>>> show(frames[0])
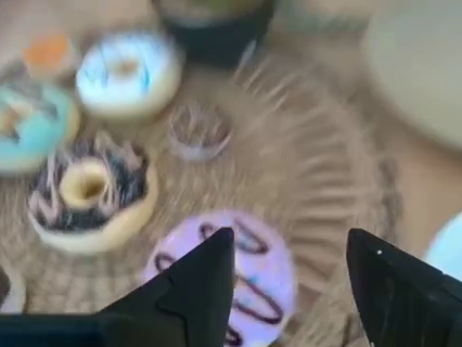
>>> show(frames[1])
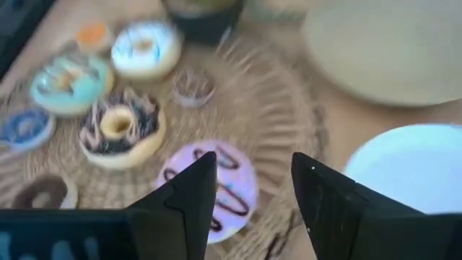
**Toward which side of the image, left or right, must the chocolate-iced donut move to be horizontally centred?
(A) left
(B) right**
B

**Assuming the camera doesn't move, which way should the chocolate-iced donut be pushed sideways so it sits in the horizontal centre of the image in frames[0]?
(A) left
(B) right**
B

